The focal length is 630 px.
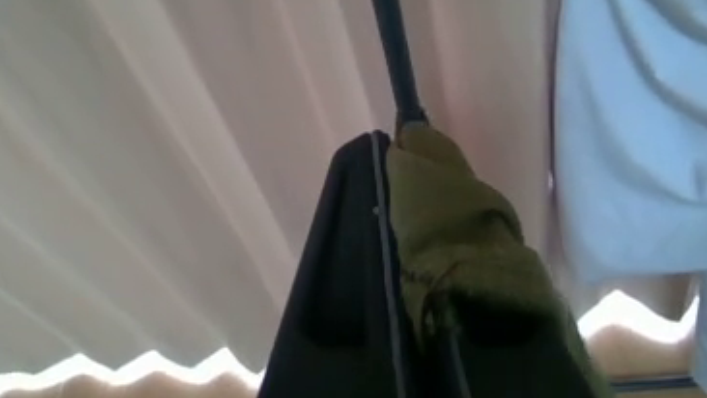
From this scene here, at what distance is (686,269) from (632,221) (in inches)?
2.97

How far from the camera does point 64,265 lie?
1.073 m

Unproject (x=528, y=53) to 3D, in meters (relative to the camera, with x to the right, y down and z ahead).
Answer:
(0.188, -0.159, 0.688)

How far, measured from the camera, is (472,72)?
0.758 metres

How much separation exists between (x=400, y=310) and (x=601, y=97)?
0.632 meters

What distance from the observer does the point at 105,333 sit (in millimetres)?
1285

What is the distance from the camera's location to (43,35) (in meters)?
0.696

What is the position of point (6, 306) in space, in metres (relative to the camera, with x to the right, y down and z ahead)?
(-0.654, 0.201, 1.189)

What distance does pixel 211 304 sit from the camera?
116.4 centimetres

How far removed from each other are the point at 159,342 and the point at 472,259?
133.0 cm

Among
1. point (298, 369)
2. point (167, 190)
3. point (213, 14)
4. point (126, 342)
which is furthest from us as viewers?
point (126, 342)

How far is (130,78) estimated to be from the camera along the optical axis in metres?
0.781

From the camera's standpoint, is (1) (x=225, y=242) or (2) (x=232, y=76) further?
(1) (x=225, y=242)

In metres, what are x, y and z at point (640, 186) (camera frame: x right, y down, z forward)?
(0.312, -0.015, 0.699)

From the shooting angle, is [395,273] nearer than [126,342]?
Yes

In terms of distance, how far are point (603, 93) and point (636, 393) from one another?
2.338 feet

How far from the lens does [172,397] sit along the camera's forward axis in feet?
4.560

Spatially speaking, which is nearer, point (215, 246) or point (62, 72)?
point (62, 72)

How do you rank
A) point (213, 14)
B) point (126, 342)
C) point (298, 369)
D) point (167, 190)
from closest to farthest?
point (298, 369), point (213, 14), point (167, 190), point (126, 342)

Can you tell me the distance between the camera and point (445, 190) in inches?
4.30

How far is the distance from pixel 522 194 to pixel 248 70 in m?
0.410

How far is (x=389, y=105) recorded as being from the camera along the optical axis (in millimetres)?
769

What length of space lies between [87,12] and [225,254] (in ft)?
1.669
